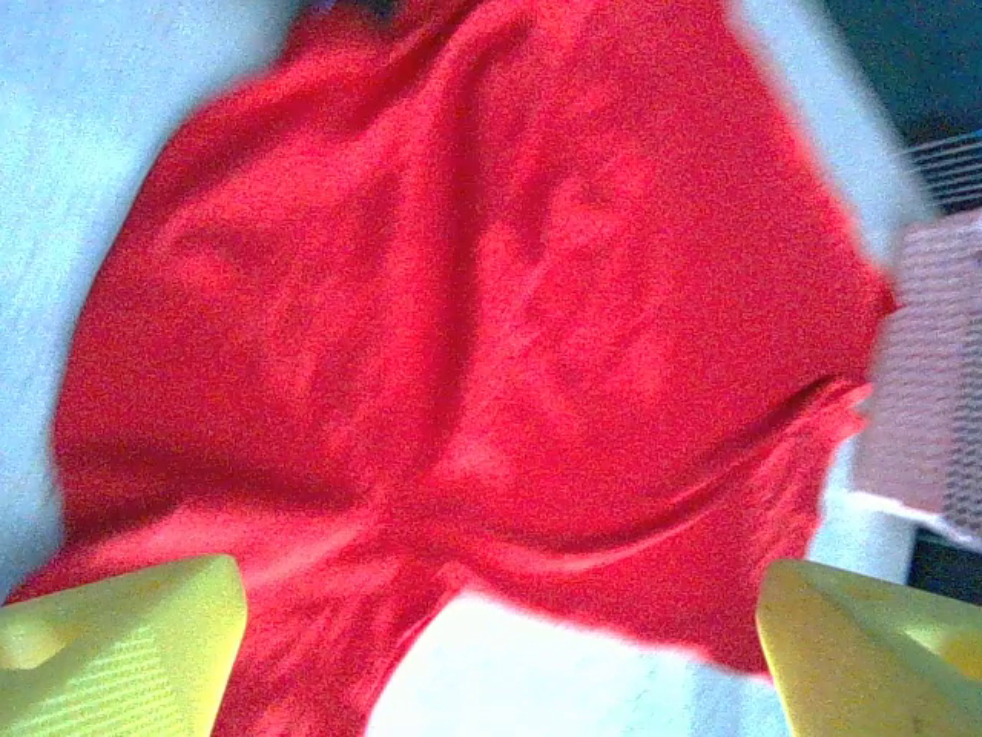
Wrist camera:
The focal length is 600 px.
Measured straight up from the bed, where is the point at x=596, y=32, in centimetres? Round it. 0 cm
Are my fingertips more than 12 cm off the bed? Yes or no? yes
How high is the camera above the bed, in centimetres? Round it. 27 cm
